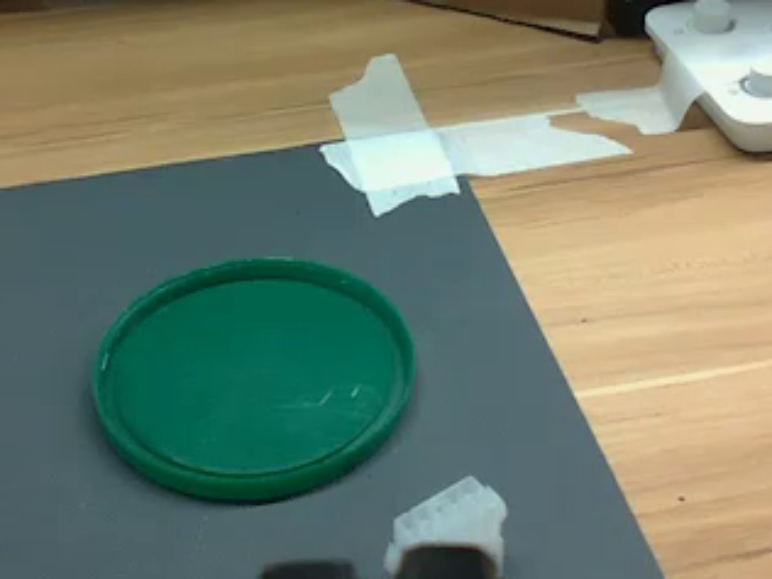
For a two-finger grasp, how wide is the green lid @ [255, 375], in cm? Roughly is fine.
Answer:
A gripper closing on the green lid @ [255, 375] needs an opening of about 8 centimetres.
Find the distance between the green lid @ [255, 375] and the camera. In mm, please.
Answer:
The green lid @ [255, 375] has a depth from the camera of 399 millimetres.
